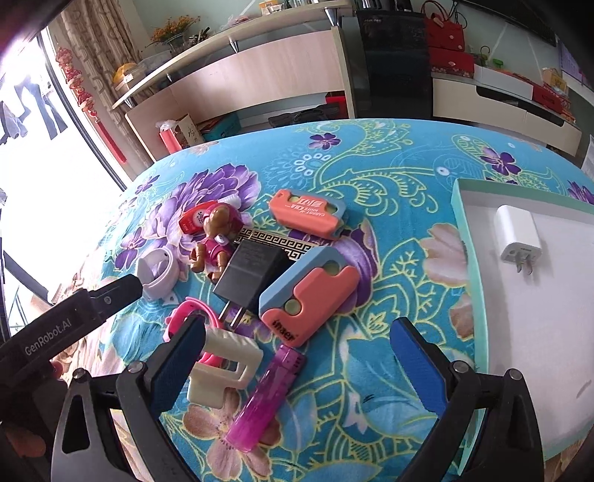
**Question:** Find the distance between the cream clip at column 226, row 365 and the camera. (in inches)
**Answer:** 5.8 in

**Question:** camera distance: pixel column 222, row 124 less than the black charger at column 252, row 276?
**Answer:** nope

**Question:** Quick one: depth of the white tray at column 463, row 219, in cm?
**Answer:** 13.6 cm

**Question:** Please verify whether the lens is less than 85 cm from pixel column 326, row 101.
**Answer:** nope

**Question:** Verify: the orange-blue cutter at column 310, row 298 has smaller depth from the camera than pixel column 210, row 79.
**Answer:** yep

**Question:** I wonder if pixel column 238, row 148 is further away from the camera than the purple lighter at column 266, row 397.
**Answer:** yep

